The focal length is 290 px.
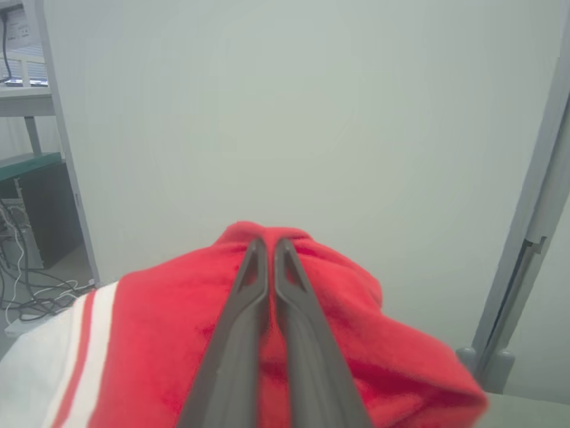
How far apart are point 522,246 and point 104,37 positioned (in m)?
0.92

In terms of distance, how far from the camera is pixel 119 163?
2.302 feet

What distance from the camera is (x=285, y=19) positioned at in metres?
0.49

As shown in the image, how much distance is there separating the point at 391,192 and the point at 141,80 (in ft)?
1.85

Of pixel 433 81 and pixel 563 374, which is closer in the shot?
pixel 433 81

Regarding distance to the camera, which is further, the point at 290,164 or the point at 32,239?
the point at 32,239

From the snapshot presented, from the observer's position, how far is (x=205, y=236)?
2.346ft

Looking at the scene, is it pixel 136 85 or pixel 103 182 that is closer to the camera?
pixel 136 85

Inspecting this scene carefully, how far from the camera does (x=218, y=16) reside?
51.5 centimetres

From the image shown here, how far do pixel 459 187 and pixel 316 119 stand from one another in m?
0.28

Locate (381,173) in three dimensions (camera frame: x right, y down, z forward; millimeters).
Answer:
(178, -74, 549)

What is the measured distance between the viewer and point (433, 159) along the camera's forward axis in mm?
516

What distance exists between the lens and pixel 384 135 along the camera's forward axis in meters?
0.52

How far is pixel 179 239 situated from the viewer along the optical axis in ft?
2.43

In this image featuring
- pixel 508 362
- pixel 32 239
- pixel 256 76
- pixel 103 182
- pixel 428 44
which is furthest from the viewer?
pixel 32 239

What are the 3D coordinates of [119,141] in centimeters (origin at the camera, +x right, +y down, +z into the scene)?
(-39.3, -17.1, 67.6)

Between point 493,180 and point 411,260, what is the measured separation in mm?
204

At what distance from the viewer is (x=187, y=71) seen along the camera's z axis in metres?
0.57

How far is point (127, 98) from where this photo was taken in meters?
0.63

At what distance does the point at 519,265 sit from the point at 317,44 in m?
0.54

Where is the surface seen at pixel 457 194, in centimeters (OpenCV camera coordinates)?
(30.5, -3.4, 52.7)

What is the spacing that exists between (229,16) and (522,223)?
2.078 feet

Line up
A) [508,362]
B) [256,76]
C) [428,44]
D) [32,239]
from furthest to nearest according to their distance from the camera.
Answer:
1. [32,239]
2. [508,362]
3. [256,76]
4. [428,44]
